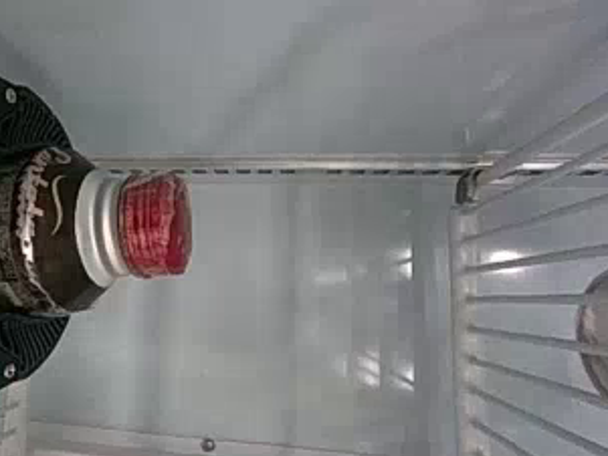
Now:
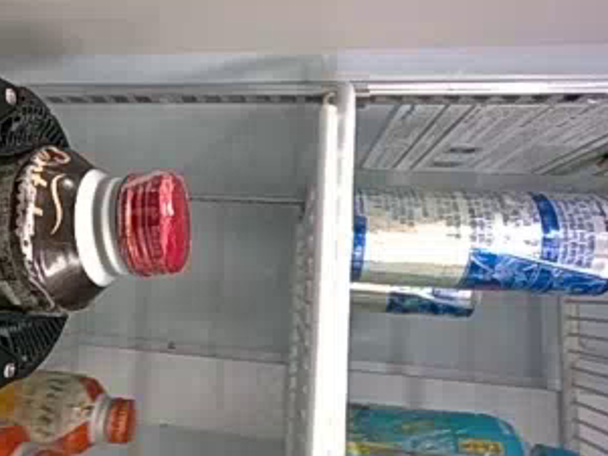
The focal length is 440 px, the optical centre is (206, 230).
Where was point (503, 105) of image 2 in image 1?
out of view
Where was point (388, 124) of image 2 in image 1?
out of view
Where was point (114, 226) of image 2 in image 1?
moved
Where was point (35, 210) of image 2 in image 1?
moved
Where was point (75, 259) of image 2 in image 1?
moved
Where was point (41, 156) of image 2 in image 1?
moved
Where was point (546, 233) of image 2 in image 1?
out of view
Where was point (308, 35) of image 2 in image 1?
out of view
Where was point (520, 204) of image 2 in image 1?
out of view
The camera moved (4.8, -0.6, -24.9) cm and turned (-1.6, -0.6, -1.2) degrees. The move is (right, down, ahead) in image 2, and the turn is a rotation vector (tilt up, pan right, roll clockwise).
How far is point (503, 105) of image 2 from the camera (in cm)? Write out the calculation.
Match in image 1: out of view, so can't triangulate
Estimated depth ≈ 23.5 cm
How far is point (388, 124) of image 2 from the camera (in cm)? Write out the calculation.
Match in image 1: out of view, so can't triangulate
Estimated depth ≈ 27.4 cm
